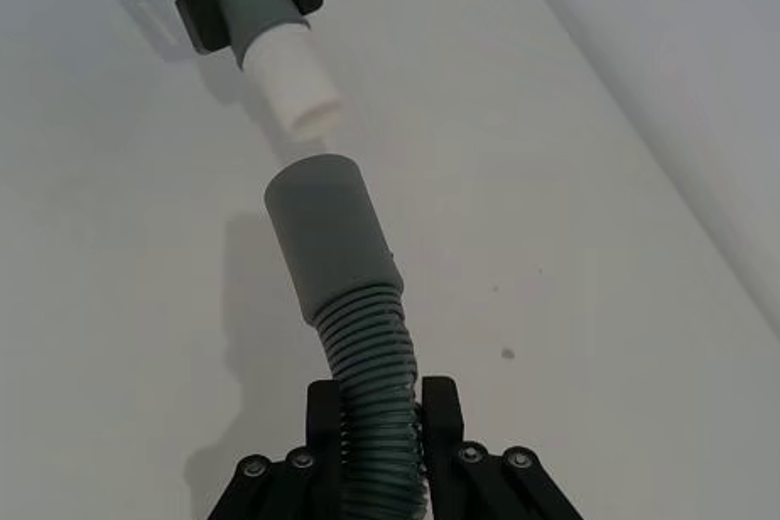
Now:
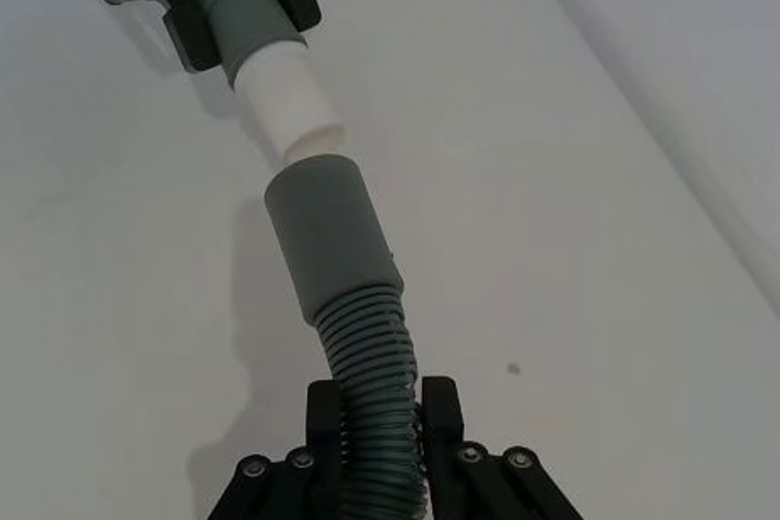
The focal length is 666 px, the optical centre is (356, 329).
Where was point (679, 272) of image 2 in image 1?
[668, 272]
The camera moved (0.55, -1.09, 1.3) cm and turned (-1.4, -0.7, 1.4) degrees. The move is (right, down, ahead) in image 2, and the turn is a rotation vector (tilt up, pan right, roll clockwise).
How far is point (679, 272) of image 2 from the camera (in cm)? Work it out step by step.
In image 1: (668, 272)
Lens distortion: small
Corrected for the turn = (668, 272) rotated by (1.4, 0.7, -1.4) degrees = (677, 247)
Shift in y = 247 - 272 = -25 px
Pixels from centre = 247 - 329 = -82 px
Depth = (focal length × move down - pixels from centre × move ahead) / shift = (666 × (-1.09) - (-82) × 1.3) / (-25) = (-725.94 - (-106.6)) / (-25) = -619.34 / (-25) = 24.8 cm
